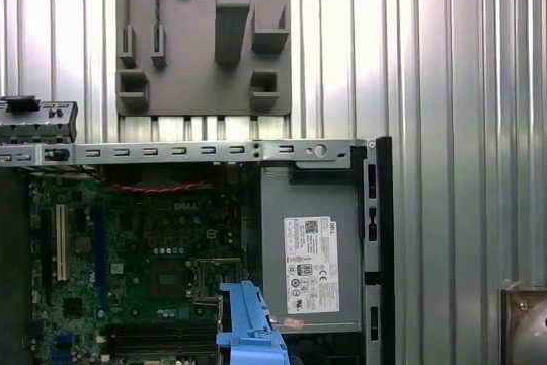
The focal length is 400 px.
1. Is the white sticker at column 311, row 236 narrower than 2 cm or not?
[A] No [B] Yes
A
2. Which way, left or right, should the white sticker at column 311, row 236 be dragged across the image to reach the motherboard at column 132, row 265?
[A] right [B] left
B
